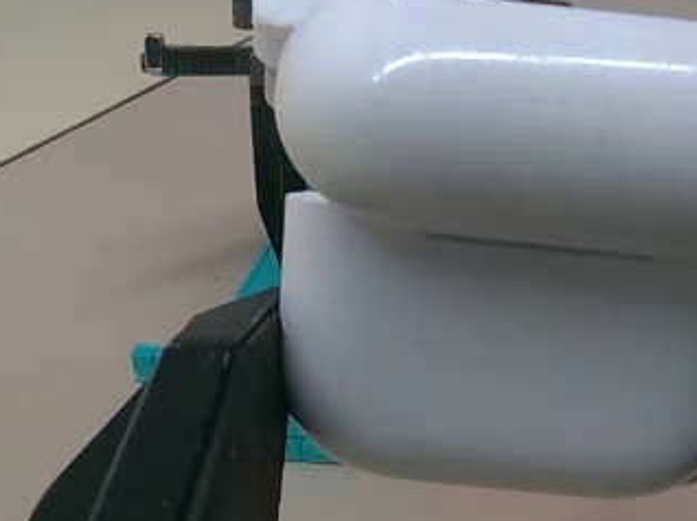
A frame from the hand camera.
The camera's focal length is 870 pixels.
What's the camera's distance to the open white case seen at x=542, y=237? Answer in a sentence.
The open white case seen at x=542, y=237 is at a depth of 3.0 in.

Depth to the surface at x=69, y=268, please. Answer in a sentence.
In camera coordinates, the surface at x=69, y=268 has a depth of 12.9 in.

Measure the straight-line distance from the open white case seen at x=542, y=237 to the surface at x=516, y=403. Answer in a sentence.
The distance from the open white case seen at x=542, y=237 to the surface at x=516, y=403 is 0.8 in.

